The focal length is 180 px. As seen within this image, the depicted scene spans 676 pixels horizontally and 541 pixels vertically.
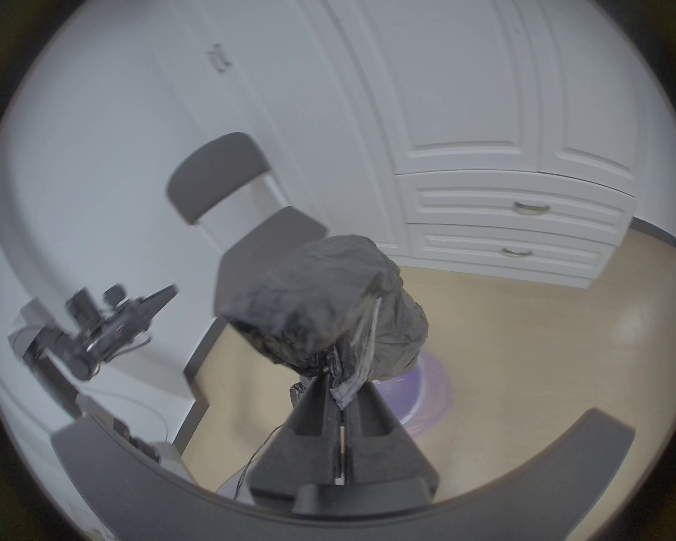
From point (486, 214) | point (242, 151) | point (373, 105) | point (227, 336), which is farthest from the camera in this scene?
point (227, 336)

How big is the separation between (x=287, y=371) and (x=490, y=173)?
984 mm

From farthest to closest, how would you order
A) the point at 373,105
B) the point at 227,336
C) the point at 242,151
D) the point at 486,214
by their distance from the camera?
the point at 227,336
the point at 242,151
the point at 486,214
the point at 373,105

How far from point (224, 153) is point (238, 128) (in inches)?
6.08

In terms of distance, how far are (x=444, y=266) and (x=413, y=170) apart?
0.434 meters

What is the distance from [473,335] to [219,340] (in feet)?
4.379

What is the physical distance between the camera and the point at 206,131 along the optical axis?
611mm

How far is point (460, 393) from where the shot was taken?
0.427 meters

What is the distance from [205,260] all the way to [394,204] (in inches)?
41.58

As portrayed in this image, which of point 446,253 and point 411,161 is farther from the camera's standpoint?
point 446,253

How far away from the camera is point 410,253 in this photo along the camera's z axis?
73.6 cm

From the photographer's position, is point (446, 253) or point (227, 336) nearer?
point (446, 253)

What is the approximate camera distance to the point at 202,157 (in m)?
0.486

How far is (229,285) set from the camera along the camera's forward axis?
46.6 centimetres

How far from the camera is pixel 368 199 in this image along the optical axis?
0.616 m

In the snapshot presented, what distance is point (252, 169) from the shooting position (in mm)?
585

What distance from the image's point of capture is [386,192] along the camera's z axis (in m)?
0.562

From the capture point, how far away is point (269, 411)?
2.001 feet

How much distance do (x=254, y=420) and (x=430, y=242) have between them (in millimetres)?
1021

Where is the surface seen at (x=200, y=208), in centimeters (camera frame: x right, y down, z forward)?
(-50.6, -23.0, 55.5)

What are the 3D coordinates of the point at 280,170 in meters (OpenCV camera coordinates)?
(-0.233, -0.407, 0.671)

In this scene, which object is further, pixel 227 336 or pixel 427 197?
pixel 227 336

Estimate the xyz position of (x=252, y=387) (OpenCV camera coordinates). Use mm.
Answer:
(-391, 539, 709)
